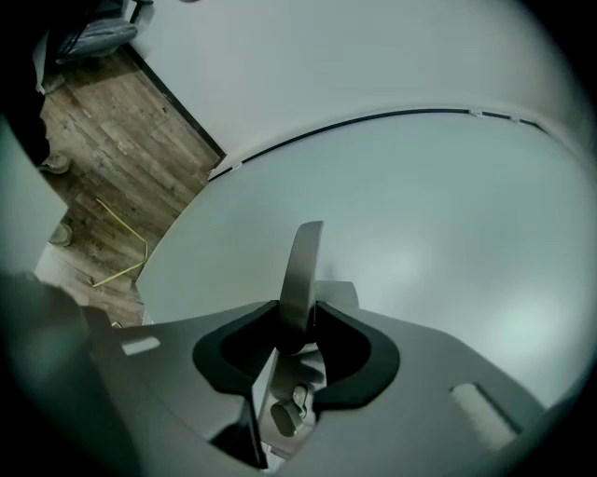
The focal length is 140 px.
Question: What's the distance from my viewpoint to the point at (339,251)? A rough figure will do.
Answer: 25 cm.

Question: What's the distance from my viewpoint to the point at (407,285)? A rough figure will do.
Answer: 17 cm.

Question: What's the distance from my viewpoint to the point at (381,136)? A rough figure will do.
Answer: 37 cm.

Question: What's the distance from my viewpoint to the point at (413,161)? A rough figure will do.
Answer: 27 cm.

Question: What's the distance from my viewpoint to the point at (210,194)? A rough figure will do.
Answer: 70 cm.

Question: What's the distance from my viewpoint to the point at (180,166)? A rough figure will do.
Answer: 69 cm.

